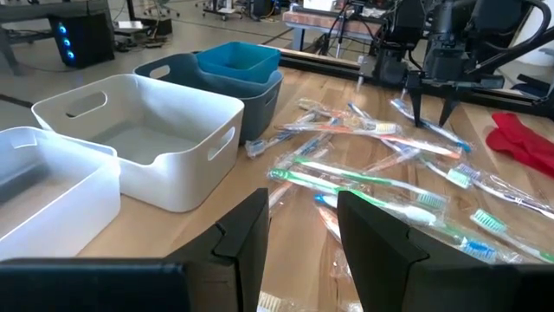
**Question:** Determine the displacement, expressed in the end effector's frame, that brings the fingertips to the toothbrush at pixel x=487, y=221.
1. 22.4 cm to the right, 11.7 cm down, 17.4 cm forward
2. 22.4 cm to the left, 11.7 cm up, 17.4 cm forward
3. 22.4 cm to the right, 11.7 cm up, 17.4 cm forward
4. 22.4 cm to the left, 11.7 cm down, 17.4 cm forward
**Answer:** 1. 22.4 cm to the right, 11.7 cm down, 17.4 cm forward

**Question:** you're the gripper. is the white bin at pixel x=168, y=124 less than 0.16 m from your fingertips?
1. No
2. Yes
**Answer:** 1. No

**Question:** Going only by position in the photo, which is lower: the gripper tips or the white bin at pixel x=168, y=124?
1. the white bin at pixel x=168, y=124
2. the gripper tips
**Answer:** 2. the gripper tips

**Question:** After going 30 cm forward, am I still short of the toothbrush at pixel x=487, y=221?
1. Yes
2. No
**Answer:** 2. No

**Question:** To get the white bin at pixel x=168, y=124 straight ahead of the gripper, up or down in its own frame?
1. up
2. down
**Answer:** 2. down

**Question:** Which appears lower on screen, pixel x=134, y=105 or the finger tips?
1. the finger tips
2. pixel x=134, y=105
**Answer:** 1. the finger tips

